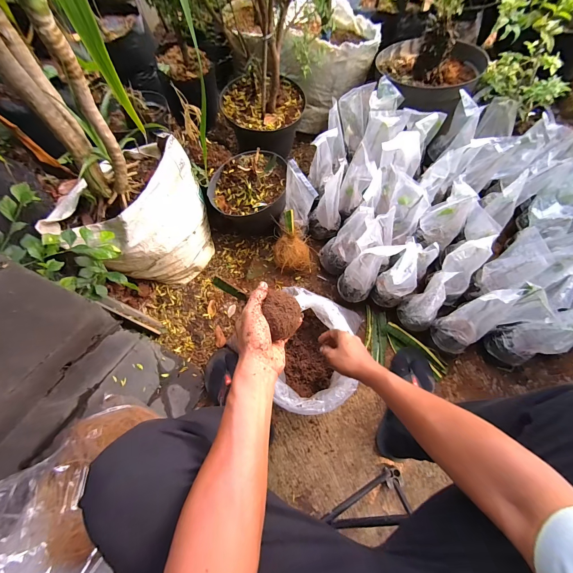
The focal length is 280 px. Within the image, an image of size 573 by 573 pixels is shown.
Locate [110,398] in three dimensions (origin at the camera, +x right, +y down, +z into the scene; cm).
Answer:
(-41.6, 26.6, 65.9)

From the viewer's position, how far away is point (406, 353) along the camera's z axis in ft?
2.361

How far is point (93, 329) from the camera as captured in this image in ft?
2.062

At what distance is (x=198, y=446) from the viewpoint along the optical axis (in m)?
0.319

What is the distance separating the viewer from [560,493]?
241mm

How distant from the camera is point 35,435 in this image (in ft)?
2.055

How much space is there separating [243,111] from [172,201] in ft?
1.430

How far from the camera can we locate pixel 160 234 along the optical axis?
0.703m

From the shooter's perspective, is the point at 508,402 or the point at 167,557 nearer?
the point at 167,557

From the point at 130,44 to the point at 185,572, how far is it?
1.428 meters

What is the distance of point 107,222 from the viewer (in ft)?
2.124

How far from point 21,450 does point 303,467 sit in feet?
2.064

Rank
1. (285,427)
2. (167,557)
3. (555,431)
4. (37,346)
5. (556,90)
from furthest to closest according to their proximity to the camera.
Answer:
(556,90) → (285,427) → (37,346) → (555,431) → (167,557)

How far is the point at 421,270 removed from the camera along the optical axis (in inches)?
28.62

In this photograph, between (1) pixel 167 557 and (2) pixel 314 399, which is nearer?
(1) pixel 167 557

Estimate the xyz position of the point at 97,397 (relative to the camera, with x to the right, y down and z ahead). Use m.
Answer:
(-0.447, 0.263, 0.657)

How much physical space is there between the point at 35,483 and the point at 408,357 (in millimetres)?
793

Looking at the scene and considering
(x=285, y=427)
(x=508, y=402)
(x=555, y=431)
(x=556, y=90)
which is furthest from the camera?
(x=556, y=90)

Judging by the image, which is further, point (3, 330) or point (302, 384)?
point (302, 384)

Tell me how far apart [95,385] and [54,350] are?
0.456 feet

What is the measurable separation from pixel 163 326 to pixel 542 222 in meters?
1.015

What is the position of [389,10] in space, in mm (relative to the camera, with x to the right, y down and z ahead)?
(412, -1107, 1118)

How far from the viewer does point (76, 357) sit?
63.3 centimetres
